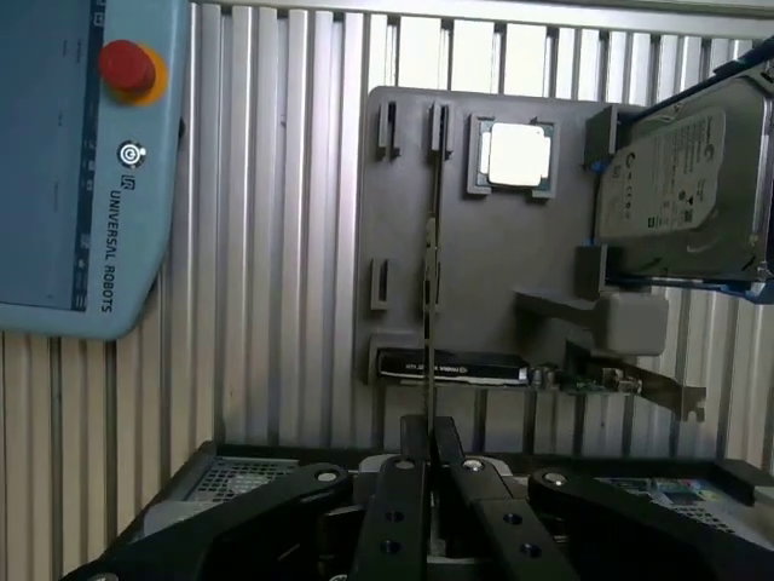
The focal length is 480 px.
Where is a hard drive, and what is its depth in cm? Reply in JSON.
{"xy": [683, 196], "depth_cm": 25.7}
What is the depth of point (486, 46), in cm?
35.0
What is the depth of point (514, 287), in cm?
35.6
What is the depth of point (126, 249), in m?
0.307
